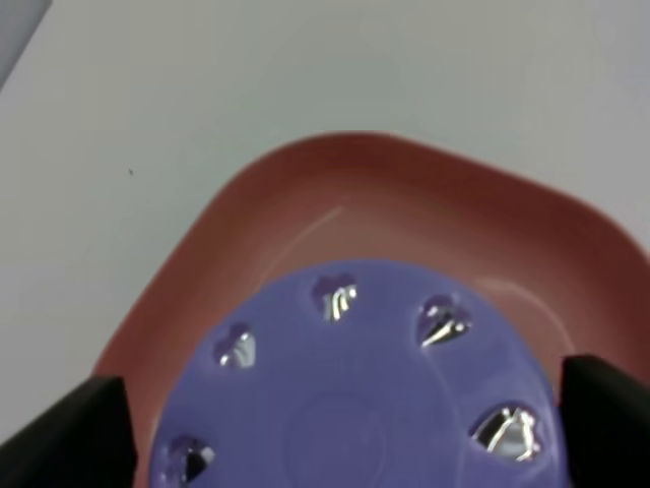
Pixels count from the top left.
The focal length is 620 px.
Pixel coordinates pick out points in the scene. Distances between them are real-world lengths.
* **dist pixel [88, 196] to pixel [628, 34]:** 19 centimetres.
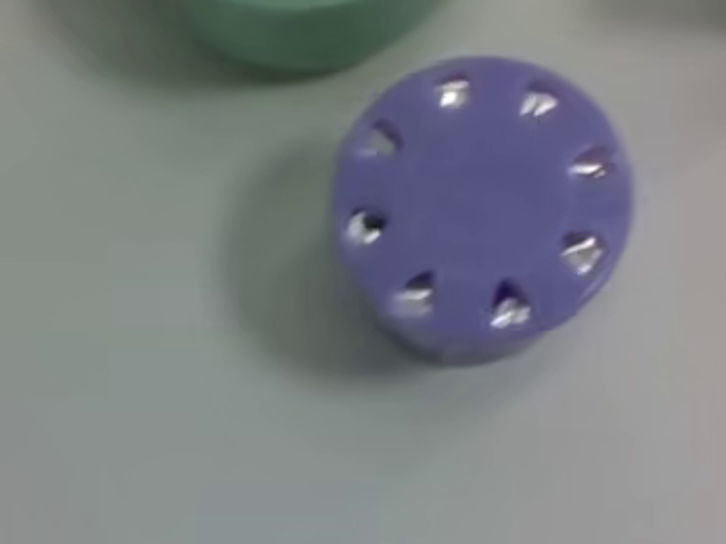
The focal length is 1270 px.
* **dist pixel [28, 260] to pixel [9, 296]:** 1 centimetre.
